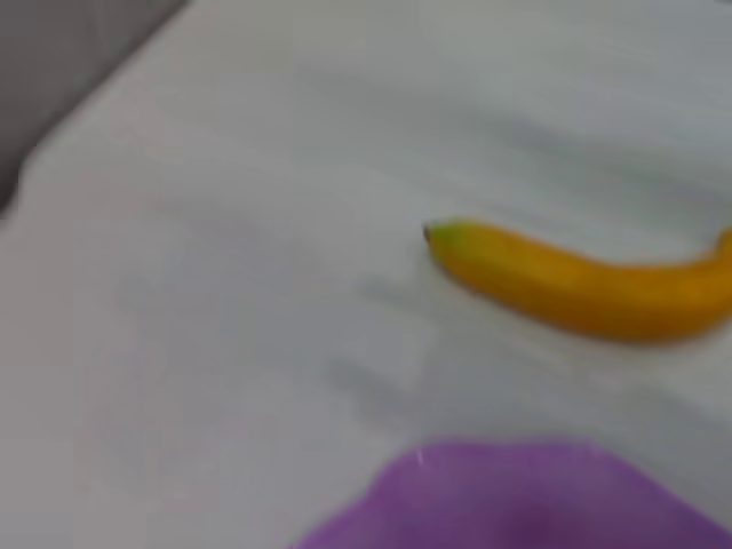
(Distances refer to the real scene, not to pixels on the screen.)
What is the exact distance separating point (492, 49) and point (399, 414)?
30.5 centimetres

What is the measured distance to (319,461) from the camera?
13.56 inches

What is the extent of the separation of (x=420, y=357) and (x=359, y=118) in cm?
19.5

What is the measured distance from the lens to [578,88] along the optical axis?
1.629ft

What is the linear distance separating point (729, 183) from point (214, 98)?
1.149 ft

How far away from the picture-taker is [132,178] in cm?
46.7

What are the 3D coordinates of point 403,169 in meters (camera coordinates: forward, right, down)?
(0.460, 0.030, -0.071)

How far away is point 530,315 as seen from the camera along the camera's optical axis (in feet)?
1.286

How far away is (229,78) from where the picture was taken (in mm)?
521

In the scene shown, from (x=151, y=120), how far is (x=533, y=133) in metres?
0.267

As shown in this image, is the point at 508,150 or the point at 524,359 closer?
the point at 524,359

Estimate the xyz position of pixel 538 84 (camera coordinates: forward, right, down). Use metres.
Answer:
(0.502, 0.128, -0.139)

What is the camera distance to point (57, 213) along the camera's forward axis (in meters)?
0.455

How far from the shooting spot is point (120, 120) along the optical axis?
500mm

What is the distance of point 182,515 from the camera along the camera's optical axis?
1.089ft

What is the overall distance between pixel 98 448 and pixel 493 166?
291 millimetres

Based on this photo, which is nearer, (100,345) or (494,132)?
(100,345)

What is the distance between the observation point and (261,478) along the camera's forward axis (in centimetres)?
34.1

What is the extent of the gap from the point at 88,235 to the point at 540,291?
0.278m

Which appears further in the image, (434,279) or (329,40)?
(329,40)

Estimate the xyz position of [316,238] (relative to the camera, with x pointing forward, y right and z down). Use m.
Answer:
(0.429, -0.026, -0.024)
